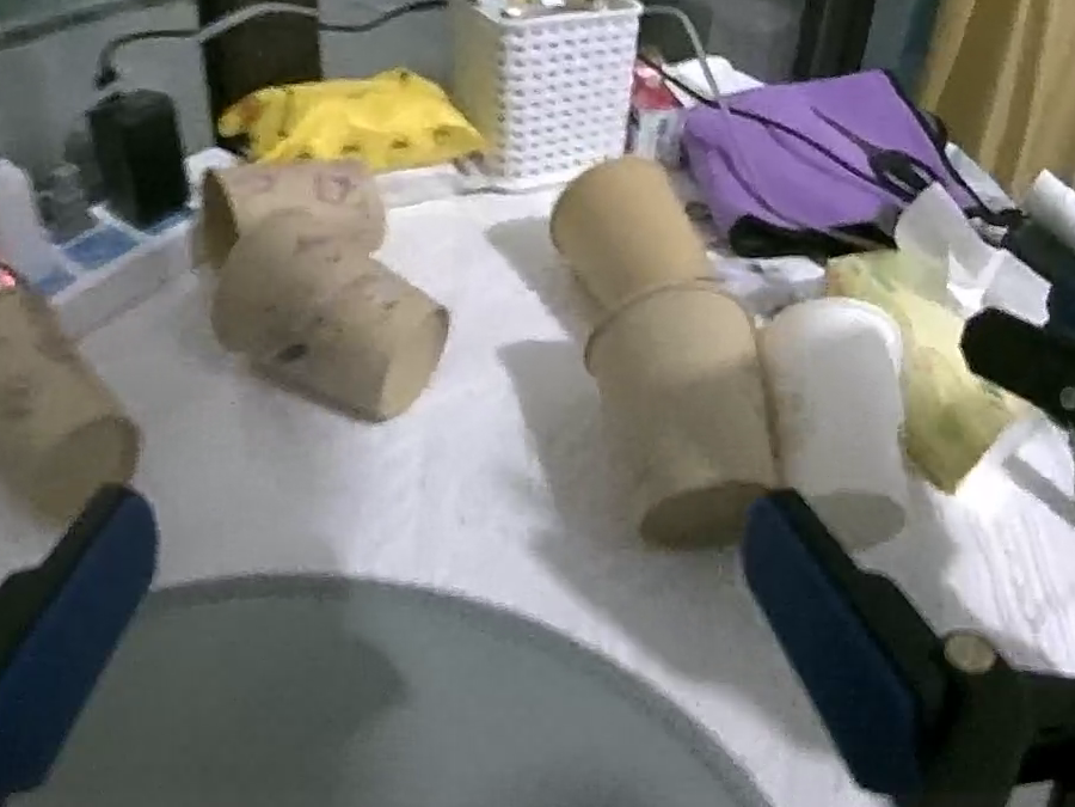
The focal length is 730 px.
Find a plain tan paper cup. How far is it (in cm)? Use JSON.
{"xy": [624, 230], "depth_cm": 33.7}
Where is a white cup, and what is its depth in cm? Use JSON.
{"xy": [829, 354], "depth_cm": 25.5}
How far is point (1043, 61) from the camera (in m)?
0.74
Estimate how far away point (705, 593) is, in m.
0.25
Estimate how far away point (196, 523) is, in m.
0.27
